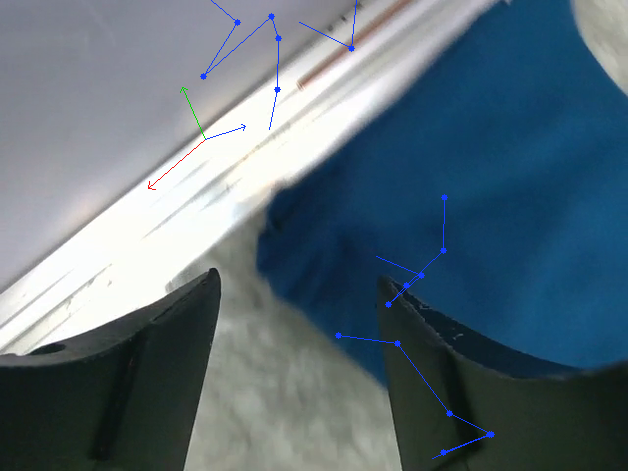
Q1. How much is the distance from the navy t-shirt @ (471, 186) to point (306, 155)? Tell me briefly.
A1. My estimate is 9.2 cm.

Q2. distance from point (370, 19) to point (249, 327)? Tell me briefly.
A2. Close to 17.9 cm.

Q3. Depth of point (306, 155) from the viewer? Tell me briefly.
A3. I'd say 20.3 cm.

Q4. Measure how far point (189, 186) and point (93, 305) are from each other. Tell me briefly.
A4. I'd say 7.9 cm.

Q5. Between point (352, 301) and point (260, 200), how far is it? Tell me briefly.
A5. Around 7.3 cm, point to point.

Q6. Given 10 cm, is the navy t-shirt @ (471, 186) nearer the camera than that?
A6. no

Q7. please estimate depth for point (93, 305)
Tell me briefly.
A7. 19.7 cm or so.

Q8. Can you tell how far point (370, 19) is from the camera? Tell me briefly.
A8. Approximately 20.8 cm.

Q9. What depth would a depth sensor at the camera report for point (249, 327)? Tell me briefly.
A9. It's roughly 20.2 cm from the lens.

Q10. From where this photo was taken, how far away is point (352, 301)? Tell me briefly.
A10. About 20.7 cm from the camera.

